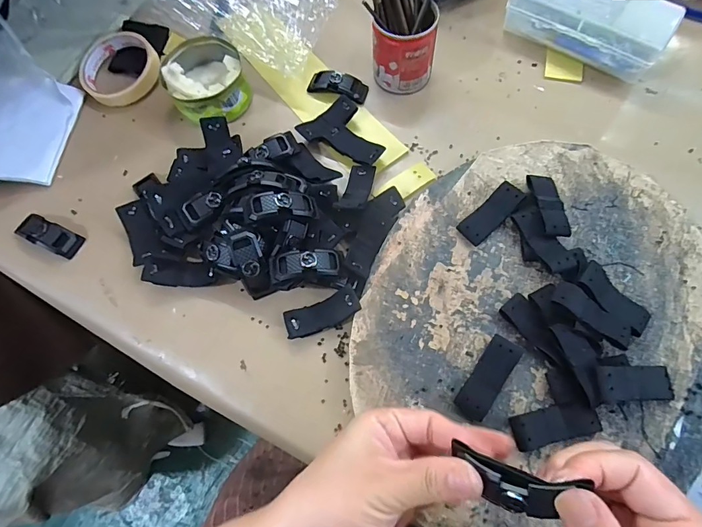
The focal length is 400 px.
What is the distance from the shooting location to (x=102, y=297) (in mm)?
378

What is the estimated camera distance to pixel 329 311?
346 millimetres

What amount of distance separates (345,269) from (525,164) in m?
0.21

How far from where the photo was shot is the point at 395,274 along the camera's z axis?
0.35 metres

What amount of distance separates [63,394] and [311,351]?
1.988 feet

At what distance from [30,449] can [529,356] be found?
0.78 meters

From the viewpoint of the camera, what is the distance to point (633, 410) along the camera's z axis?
11.62 inches

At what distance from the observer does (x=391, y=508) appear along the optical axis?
0.655ft

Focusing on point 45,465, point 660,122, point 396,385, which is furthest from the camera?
point 45,465

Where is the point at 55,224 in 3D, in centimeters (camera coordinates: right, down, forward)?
(-28.8, -3.7, 40.4)

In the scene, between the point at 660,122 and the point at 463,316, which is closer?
the point at 463,316

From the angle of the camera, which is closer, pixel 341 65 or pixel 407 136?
pixel 407 136

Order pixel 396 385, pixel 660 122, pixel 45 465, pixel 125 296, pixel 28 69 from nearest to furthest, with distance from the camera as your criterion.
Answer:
pixel 396 385, pixel 125 296, pixel 660 122, pixel 28 69, pixel 45 465

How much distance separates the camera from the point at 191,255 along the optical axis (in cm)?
38.9

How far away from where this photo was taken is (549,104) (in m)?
0.43

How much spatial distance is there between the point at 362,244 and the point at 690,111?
0.39 meters

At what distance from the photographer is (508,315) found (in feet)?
1.05

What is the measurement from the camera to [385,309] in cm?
34.0

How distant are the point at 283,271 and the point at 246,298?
5.4cm

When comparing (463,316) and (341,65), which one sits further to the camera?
(341,65)

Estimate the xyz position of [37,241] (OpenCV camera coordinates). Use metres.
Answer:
(-0.297, -0.020, 0.394)

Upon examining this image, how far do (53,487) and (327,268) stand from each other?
2.292 ft

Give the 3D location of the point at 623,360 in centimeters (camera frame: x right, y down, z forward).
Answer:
(21.5, 7.7, 30.3)
